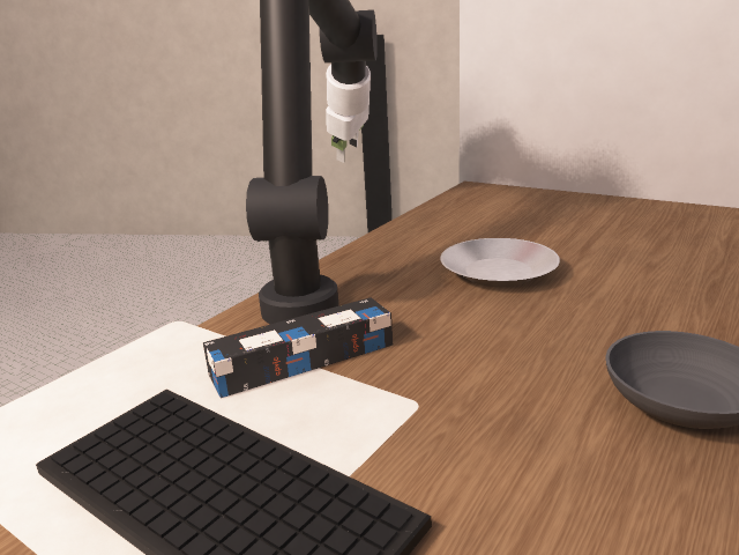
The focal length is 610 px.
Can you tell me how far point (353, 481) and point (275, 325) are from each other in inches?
9.06

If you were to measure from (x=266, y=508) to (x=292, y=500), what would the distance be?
2.0 centimetres

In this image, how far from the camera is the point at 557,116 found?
115.8 cm

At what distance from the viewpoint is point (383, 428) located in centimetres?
54.1

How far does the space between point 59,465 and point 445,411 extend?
329 millimetres

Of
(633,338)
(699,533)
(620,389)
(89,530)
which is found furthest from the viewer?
(633,338)

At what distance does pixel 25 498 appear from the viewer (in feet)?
1.590

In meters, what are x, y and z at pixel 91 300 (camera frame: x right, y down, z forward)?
(-1.193, 0.097, 2.629)

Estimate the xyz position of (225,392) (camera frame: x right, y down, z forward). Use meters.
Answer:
(-0.141, 0.113, 0.599)

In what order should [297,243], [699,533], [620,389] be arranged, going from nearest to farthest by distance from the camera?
[699,533] → [620,389] → [297,243]

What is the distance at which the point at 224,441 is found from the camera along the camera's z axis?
515 millimetres

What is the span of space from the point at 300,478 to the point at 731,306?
55.0 centimetres

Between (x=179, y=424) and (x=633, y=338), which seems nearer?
(x=179, y=424)

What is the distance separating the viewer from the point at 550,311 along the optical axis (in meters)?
0.731

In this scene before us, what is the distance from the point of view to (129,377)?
0.646 metres

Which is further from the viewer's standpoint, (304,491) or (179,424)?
(179,424)

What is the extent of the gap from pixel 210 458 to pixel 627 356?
393mm

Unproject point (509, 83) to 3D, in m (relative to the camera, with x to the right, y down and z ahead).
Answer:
(0.272, -0.375, 1.186)

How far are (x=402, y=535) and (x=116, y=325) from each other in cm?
222.0

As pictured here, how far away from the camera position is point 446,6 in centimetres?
267.9

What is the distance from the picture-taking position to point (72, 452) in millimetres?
508

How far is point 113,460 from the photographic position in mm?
495

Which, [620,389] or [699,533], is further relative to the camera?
[620,389]
